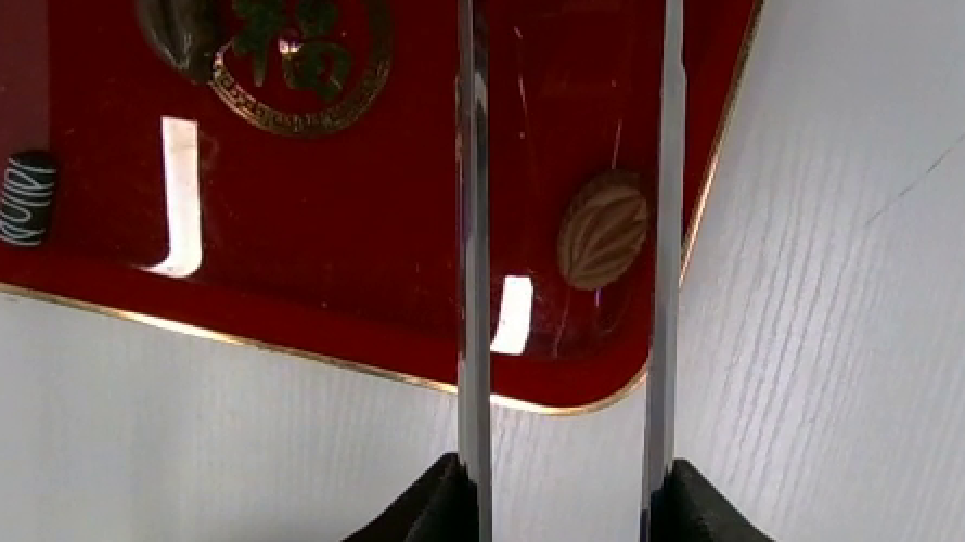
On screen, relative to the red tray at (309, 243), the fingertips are lower.
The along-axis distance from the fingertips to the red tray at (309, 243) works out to 10.7cm.
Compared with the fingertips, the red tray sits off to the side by 7.7cm left.
